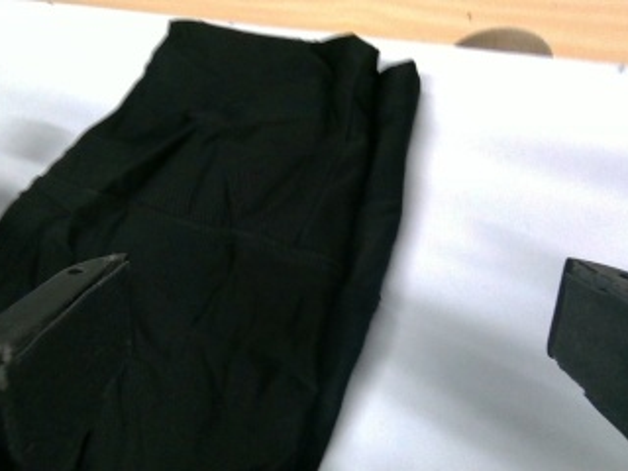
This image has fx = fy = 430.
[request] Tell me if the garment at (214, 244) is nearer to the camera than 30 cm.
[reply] yes
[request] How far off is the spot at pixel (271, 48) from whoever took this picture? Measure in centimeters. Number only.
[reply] 21.0
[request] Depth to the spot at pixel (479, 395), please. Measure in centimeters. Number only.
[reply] 12.9
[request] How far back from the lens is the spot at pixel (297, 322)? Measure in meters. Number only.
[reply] 0.144
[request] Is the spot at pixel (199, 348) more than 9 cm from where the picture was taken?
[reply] yes
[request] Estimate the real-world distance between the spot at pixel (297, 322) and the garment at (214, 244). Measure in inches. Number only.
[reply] 1.9
